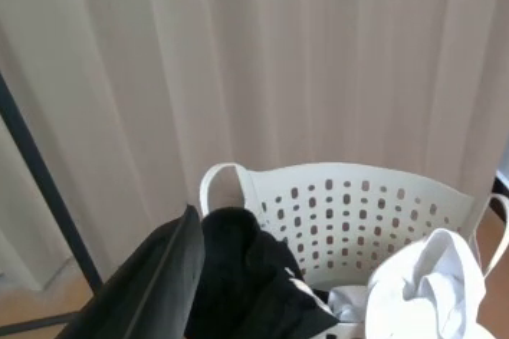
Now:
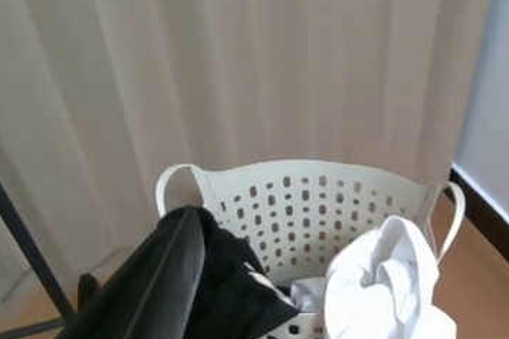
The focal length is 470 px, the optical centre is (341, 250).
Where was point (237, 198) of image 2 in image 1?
[279, 199]
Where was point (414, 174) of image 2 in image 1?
[458, 182]
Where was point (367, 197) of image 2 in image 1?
[410, 205]
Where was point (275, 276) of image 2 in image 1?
[311, 279]
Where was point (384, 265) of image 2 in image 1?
[428, 278]
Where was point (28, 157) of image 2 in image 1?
[77, 149]
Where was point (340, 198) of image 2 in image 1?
[381, 204]
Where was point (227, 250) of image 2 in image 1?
[268, 254]
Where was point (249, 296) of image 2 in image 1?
[288, 302]
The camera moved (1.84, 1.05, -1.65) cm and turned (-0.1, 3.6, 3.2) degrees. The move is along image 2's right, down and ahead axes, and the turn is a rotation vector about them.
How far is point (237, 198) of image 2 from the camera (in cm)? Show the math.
Match in image 1: (279, 199)
Lens distortion: small
Without the rotation = (279, 199) rotated by (0.1, -3.6, -3.2) degrees = (246, 202)
Parallax in x = 246 - 237 = 9 px, too small to triangulate
Depth: about 86.7 cm
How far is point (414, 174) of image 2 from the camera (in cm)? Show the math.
Match in image 1: (458, 182)
Lens distortion: small
Without the rotation = (458, 182) rotated by (0.1, -3.6, -3.2) degrees = (423, 177)
Parallax in x = 423 - 414 = 9 px, too small to triangulate
Depth: about 129.8 cm
